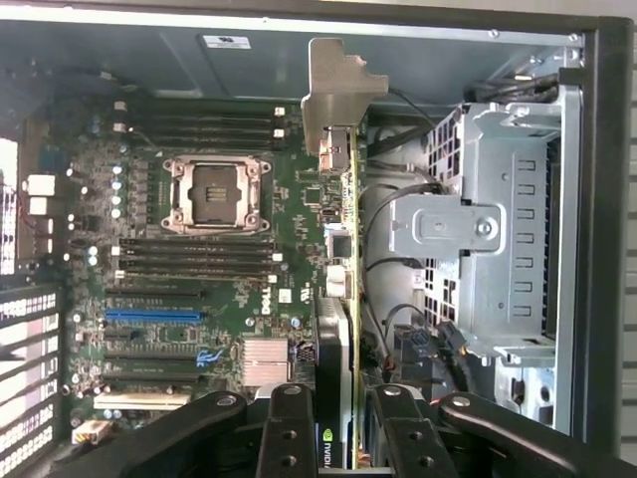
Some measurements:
How much distance lies between the spot at pixel <277, 58> and the spot at pixel <474, 243>, point to point in mm? Digits only.
204
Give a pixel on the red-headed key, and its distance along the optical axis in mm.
no red-headed key in view
Tell me how far into the scene the spot at pixel <606, 430> sits, measured from the camera. (Unit: mm) Digits only.
238
Where in the image do you see the cage, and how far from the camera (in mm)?
<498, 230>, 303 millimetres
